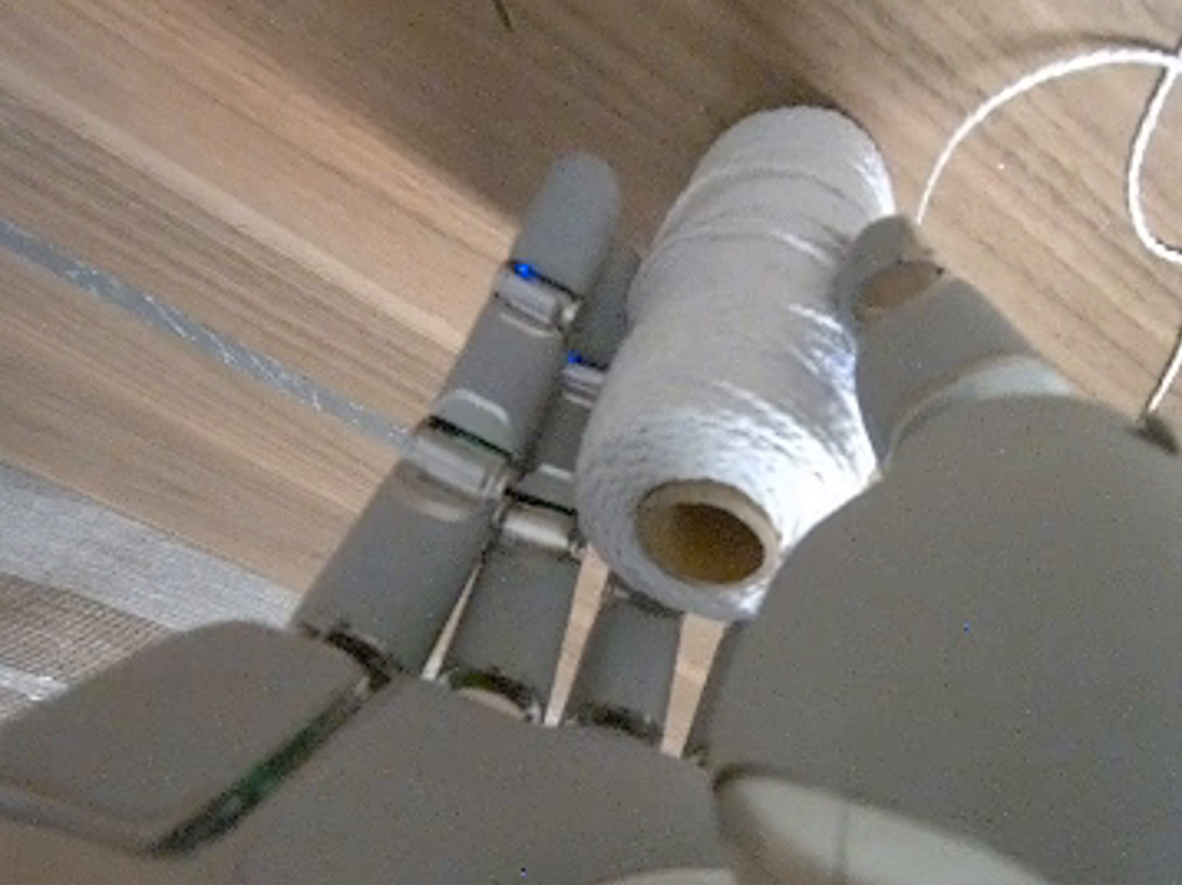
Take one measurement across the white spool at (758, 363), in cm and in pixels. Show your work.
Real span: about 10.0 cm
Edges: (681, 607), (837, 113)
Span in pixels = sqrt((837 - 681)^2 + (607 - 113)^2) = 518 px
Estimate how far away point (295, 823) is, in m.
0.058
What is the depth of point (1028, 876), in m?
0.045
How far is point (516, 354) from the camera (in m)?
0.115
